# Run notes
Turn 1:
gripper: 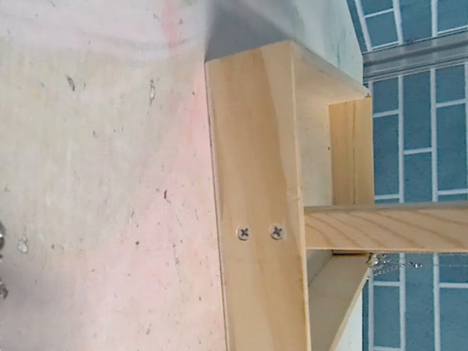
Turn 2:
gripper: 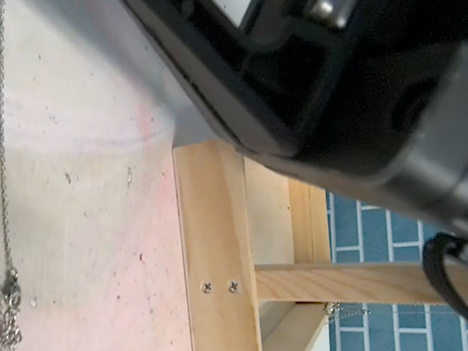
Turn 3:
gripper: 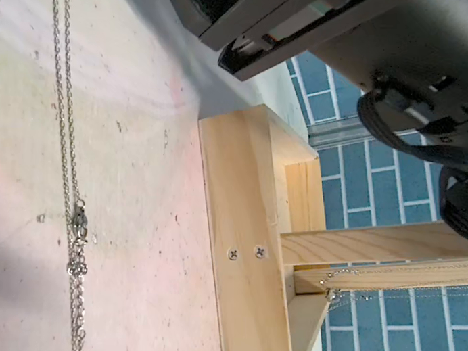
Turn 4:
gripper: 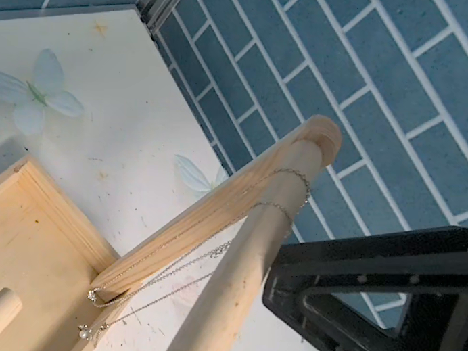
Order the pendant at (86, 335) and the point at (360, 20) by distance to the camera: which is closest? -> the pendant at (86, 335)
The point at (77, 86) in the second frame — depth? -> The point at (77, 86) in the second frame sits about 0.177 m away.
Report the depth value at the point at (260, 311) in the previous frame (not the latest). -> Around 0.260 m.
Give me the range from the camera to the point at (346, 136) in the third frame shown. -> 0.882 m or so.
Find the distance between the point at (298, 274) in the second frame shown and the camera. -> 0.243 m.
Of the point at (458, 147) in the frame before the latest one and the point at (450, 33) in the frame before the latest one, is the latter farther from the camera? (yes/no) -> no
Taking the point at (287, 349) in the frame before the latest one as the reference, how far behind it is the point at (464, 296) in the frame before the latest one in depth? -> It's 0.514 m deeper.
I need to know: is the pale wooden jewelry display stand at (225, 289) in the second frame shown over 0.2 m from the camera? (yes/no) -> yes
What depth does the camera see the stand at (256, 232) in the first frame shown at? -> Approximately 0.217 m.
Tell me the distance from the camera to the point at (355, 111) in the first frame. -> Roughly 0.481 m.
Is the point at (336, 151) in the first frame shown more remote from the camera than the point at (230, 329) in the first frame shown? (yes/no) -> yes
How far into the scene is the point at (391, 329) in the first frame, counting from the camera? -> Looks like 0.737 m.
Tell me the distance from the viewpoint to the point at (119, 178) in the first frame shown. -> Somewhere near 0.148 m.
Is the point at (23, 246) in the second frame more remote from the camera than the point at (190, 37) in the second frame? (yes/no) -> yes
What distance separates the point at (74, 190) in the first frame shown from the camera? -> Looks like 0.125 m.
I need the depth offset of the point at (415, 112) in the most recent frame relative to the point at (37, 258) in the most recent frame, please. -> Close to 0.169 m.
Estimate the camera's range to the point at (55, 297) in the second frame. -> 0.150 m, roughly.
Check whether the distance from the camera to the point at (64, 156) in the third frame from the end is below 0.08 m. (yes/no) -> no
